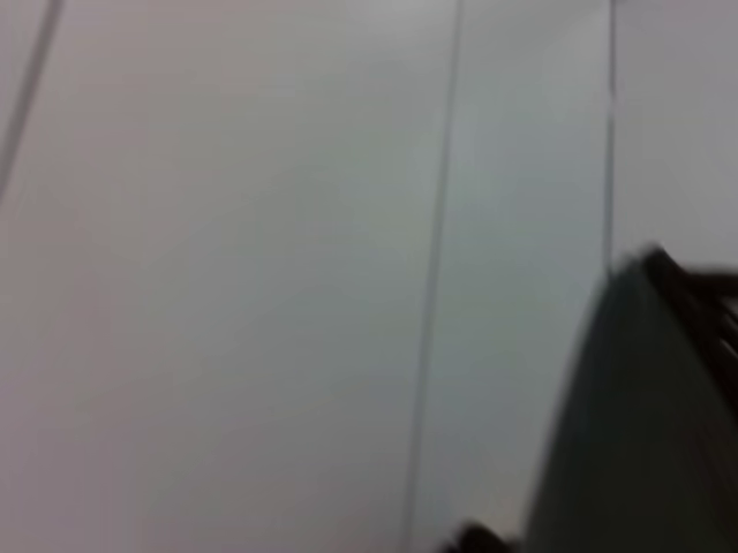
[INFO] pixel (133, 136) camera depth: 51 centimetres.
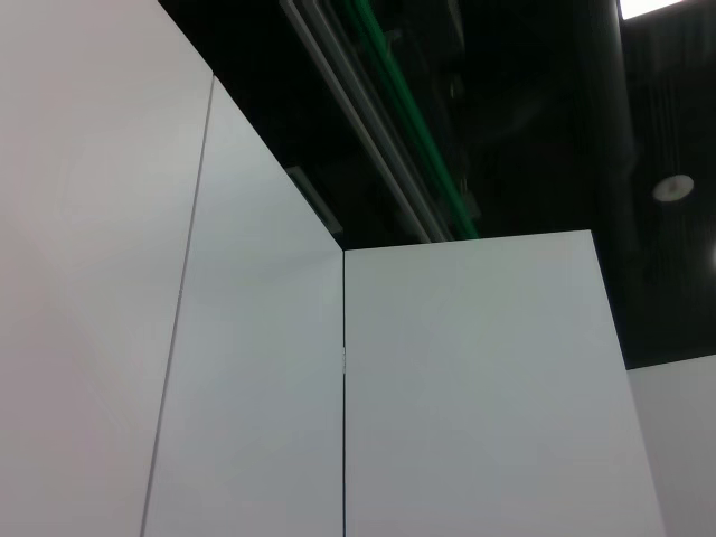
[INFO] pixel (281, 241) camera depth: 94 centimetres.
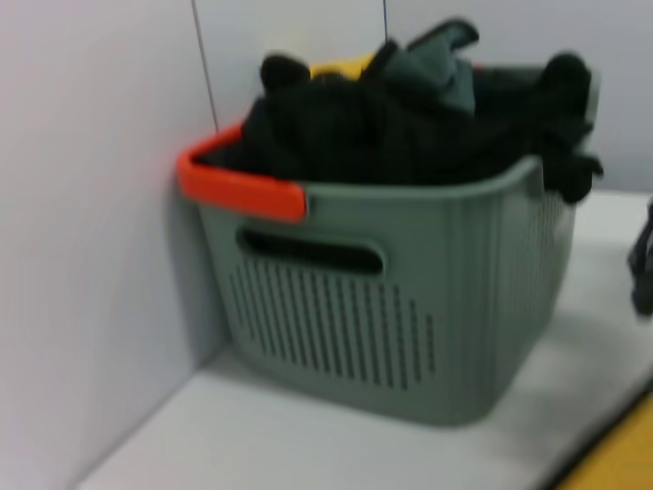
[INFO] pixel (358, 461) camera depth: 42 centimetres.
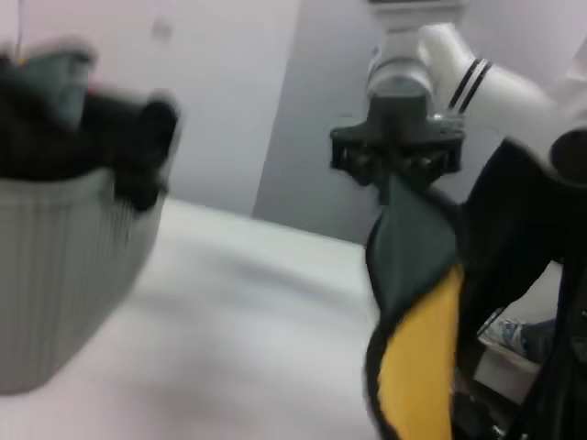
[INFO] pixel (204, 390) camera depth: 49 centimetres.
